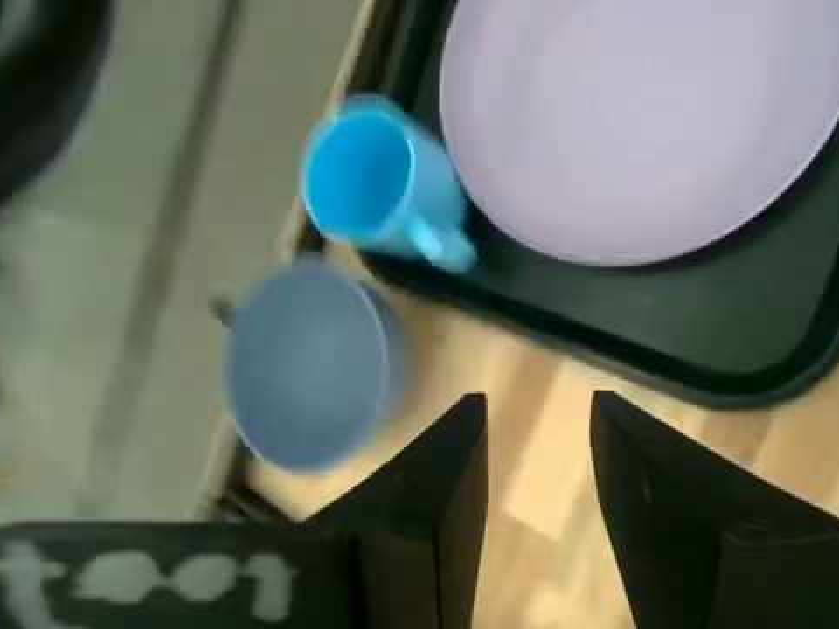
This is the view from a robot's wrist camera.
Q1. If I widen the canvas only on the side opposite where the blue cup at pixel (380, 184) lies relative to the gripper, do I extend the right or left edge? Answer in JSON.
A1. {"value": "right"}

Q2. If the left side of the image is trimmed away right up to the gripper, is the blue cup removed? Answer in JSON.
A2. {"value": "yes"}

